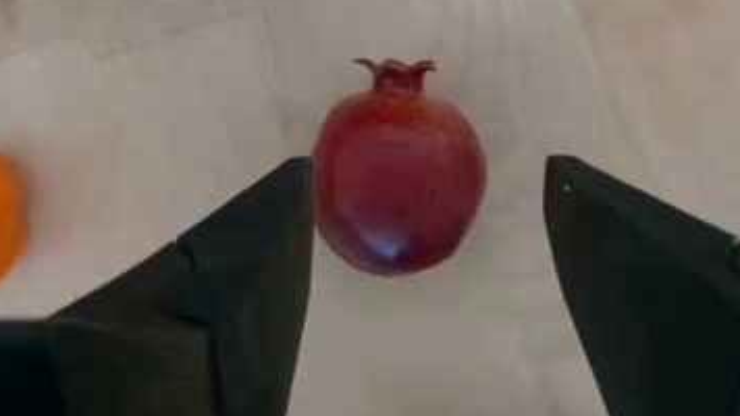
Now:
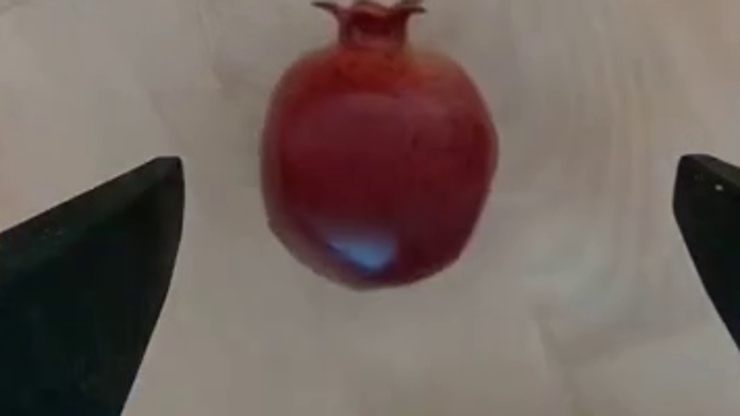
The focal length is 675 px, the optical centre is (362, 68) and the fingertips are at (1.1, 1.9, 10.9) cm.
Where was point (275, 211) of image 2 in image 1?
[323, 205]
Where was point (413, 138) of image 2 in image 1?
[423, 160]
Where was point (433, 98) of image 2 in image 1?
[439, 132]
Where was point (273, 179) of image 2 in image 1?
[321, 188]
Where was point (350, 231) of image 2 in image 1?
[374, 229]
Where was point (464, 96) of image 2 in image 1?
[461, 131]
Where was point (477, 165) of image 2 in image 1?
[469, 182]
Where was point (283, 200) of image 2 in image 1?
[327, 204]
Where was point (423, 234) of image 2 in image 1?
[426, 232]
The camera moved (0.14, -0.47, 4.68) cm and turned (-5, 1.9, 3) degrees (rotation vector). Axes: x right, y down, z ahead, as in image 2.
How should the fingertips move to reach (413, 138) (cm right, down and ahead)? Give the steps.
In image 1: (423, 160)
Lens distortion: small
Corrected for the turn = (423, 160) rotated by (5, -1.9, -3) degrees = (403, 98)
Parallax in y = 98 - 138 = -40 px
Pixels from centre = 98 - 68 = 30 px
Depth = (focal length * move down - pixels from centre * move ahead) / parallax = (675 * (-0.47) - 30 * 4.68) / (-40) = (-317.25 - 140.4) / (-40) = -457.65 / (-40) = 11.4 cm
Right of the camera = (x - centre x) * depth / focal length = (413 - 362) * 11.4 / 675 = 0.9 cm
Down from the camera = (y - centre y) * depth / focal length = (138 - 68) * 11.4 / 675 = 1.2 cm
From the fingertips = (right, down, depth) - fingertips = (0.9, 1.2, 11.4) - (1.1, 1.9, 10.9) = (-0.2, -0.7, 0.5) cm
Is that point where the fingertips would close? maybe
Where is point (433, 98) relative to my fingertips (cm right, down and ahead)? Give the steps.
In image 1: (439, 132)
Lens distortion: small
Corrected for the turn = (439, 132) rotated by (5, -1.9, -3) degrees = (418, 69)
Parallax in y = 69 - 98 = -29 px
Pixels from centre = 69 - 68 = 1 px
Depth = (focal length * move down - pixels from centre * move ahead) / parallax = (675 * (-0.47) - 1 * 4.68) / (-29) = (-317.25 - 4.68) / (-29) = -321.93 / (-29) = 11.1 cm
Right of the camera = (x - centre x) * depth / focal length = (433 - 362) * 11.1 / 675 = 1.2 cm
Down from the camera = (y - centre y) * depth / focal length = (98 - 68) * 11.1 / 675 = 0.5 cm
From the fingertips = (right, down, depth) - fingertips = (1.2, 0.5, 11.1) - (1.1, 1.9, 10.9) = (0.1, -1.4, 0.2) cm
Is that point where the fingertips would close? maybe
